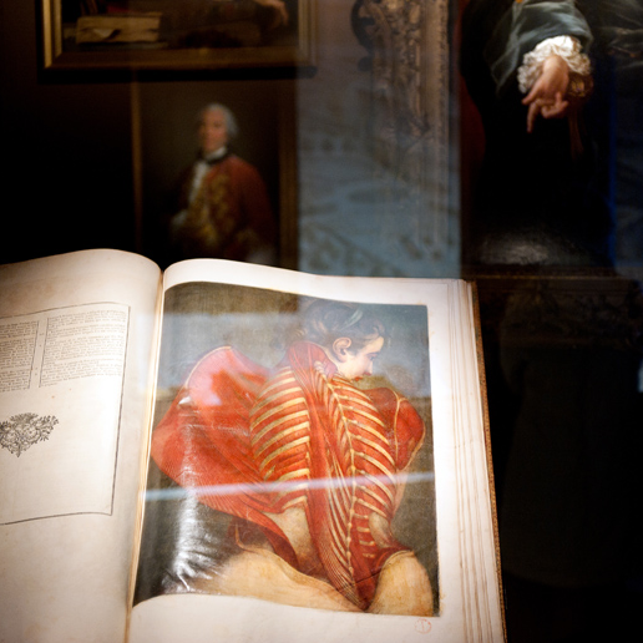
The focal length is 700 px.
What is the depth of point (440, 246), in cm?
279.2
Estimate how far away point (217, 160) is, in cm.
282.7
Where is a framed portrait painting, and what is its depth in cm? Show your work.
Location: (217, 170)
Edges: (202, 82), (232, 259)
Size in pixels = sqrt((232 - 202)**2 + (259 - 82)**2) = 180 px
True size ~ 72.0 cm
Depth = focal length * true size / size in pixels = 700 * 72.0 / 180 = 280.0 cm
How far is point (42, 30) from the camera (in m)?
2.782
